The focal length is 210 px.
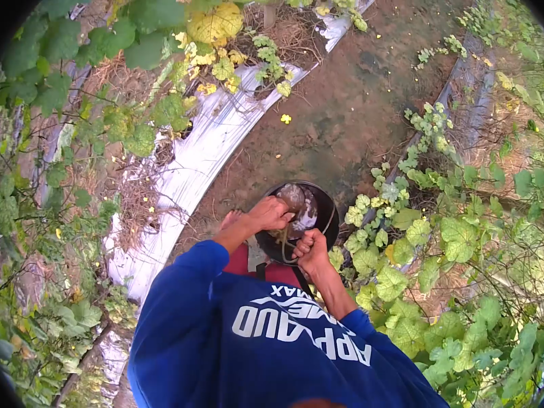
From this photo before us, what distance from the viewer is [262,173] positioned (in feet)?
4.03

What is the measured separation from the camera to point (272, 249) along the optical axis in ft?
2.55

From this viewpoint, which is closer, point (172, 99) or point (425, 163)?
point (172, 99)

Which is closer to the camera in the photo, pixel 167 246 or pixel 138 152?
pixel 138 152

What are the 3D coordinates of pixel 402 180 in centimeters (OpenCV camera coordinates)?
(78.1, -14.7, 107.4)

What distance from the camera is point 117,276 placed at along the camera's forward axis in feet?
3.75

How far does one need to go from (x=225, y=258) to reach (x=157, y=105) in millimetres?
681

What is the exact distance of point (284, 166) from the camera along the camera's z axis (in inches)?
49.27

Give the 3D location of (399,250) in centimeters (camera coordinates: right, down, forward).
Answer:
(64.6, 22.9, 89.8)

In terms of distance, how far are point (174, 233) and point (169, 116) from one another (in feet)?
2.38

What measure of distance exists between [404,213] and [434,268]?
1.489 feet

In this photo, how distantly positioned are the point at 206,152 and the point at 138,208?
0.51 m

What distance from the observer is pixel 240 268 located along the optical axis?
60.4cm

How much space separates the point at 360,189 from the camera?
4.008 ft

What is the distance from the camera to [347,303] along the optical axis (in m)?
0.40

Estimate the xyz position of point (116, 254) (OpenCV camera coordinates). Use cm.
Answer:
(-109.6, 33.5, 112.9)

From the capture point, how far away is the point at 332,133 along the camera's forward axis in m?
1.19

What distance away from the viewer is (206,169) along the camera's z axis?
1.10 m

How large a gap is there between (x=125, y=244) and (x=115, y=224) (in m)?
0.16

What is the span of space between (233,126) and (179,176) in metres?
0.40

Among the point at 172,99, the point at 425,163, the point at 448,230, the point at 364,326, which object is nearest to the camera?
the point at 364,326

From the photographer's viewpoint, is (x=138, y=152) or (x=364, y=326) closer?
(x=364, y=326)

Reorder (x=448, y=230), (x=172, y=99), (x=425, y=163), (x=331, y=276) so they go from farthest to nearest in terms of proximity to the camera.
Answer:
1. (x=425, y=163)
2. (x=172, y=99)
3. (x=448, y=230)
4. (x=331, y=276)
